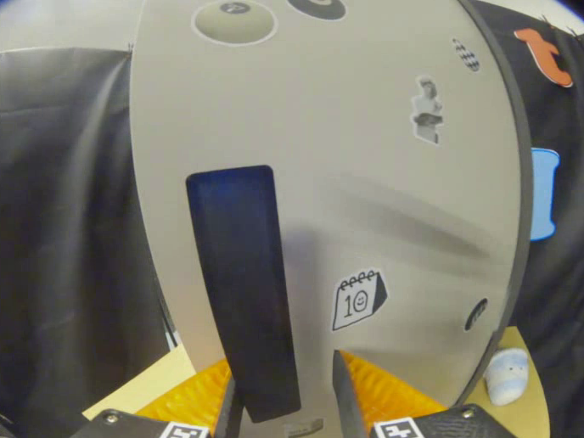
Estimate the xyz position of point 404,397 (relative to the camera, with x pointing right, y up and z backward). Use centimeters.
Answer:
(4.2, -7.4, -7.6)

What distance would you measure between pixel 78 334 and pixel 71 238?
311 millimetres

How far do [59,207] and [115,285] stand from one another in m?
0.299

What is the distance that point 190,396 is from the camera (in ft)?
0.260

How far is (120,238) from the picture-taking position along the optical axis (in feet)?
2.239

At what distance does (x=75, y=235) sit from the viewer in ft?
1.849

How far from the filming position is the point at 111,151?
658 millimetres

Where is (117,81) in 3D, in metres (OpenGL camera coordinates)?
(-0.545, 0.527, -0.651)

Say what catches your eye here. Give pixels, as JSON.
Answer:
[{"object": "bench", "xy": [149, 386]}, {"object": "white cabinet door", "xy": [337, 187]}]

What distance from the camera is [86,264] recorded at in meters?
0.580

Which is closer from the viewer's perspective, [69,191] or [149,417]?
[149,417]

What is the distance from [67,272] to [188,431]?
74.5 centimetres

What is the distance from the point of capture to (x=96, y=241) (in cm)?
61.3

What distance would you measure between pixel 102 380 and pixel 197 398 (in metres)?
0.877

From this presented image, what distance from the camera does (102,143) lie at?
62.9cm

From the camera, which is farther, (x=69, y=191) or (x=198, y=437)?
(x=69, y=191)

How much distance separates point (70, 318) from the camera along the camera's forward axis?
0.528 meters
